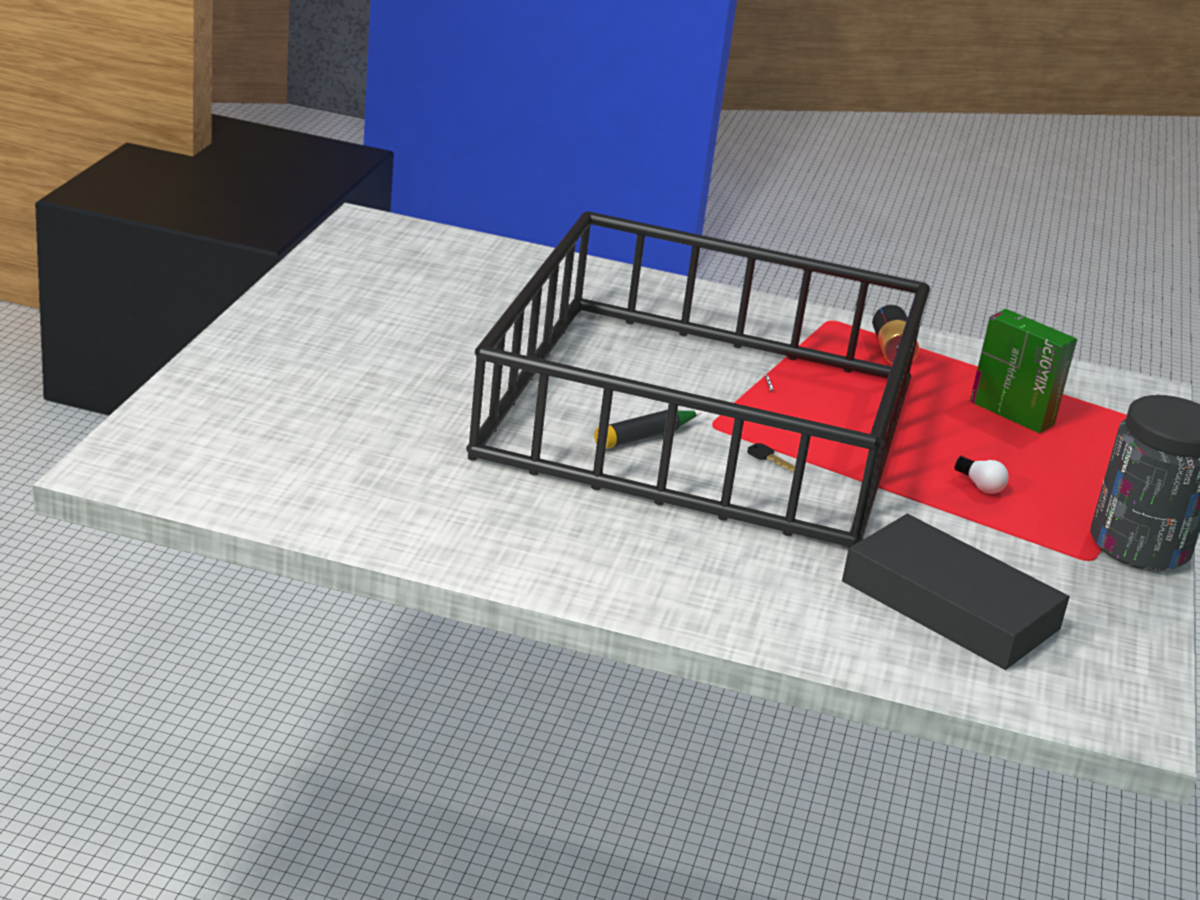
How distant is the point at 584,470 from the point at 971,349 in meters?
0.484

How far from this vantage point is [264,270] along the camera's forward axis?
257.5 centimetres

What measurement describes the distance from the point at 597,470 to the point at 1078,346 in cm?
209.0

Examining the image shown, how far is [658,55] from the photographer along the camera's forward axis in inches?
126.12

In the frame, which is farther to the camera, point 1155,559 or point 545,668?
point 545,668

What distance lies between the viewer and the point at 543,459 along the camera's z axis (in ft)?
4.821

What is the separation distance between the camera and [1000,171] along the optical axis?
13.416 feet

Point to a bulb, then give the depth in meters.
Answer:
(984, 473), 1.513 meters

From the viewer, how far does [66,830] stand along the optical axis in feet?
6.579

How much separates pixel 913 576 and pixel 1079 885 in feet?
2.983

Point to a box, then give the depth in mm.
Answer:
(955, 590), 1342 mm

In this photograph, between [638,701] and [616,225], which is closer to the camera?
[616,225]

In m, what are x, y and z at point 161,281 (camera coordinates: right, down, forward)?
(-0.614, -0.236, 2.628)

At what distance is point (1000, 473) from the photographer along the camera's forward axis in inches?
59.50

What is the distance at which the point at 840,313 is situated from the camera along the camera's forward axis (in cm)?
180.2

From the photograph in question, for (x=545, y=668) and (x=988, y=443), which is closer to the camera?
(x=988, y=443)

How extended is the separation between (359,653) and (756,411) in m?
1.063

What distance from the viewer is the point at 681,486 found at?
1.487 m

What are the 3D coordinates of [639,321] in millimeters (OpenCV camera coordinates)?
(36, -118, 1720)
